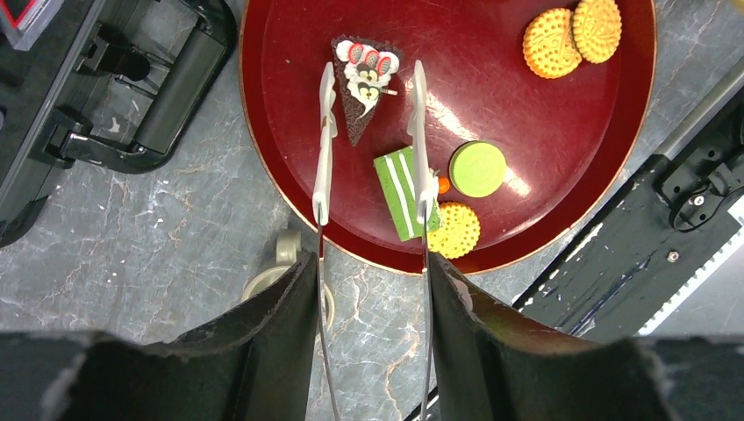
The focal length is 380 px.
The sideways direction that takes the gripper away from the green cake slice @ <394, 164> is left.
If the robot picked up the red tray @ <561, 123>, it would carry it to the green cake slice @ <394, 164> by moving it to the left in the frame.
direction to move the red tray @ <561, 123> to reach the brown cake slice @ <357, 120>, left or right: left
